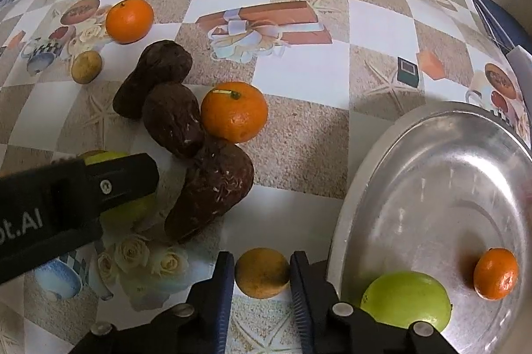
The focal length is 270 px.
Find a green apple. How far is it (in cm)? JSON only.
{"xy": [400, 298], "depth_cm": 10.8}
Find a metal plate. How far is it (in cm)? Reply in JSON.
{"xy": [449, 187], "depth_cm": 15.5}
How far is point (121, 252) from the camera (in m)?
0.139
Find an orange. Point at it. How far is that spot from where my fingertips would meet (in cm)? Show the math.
Where the fingertips would meet: pixel (261, 265), depth: about 12.9 cm
Orange: pixel (234, 110), depth: about 13.3 cm
Ahead = object depth - fingertip depth = 13.3 - 12.9 = 0.4 cm
Right of the fingertips: about -1.4 cm
Down from the fingertips: about -7.8 cm
Straight-line distance = sqrt(ahead^2 + right^2 + down^2) = sqrt(0.4^2 + (-1.4)^2 + (-7.8)^2) = 7.9 cm
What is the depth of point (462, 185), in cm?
15.6
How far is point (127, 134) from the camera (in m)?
0.156
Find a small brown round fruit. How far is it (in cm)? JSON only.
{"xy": [88, 64], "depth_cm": 15.1}
